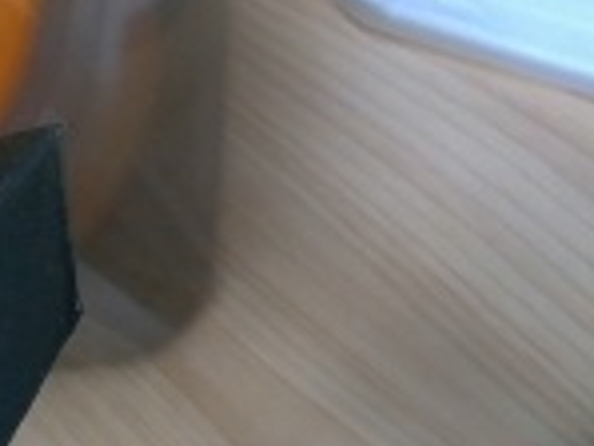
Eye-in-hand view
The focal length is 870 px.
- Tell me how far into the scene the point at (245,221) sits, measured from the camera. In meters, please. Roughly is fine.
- 0.25 m
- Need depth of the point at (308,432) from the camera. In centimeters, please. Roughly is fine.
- 23 cm
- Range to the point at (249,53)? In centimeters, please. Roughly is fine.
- 28 cm
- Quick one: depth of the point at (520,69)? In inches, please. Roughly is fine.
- 10 in
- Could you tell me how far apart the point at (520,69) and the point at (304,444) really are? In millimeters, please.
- 123 mm
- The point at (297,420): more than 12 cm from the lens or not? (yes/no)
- yes
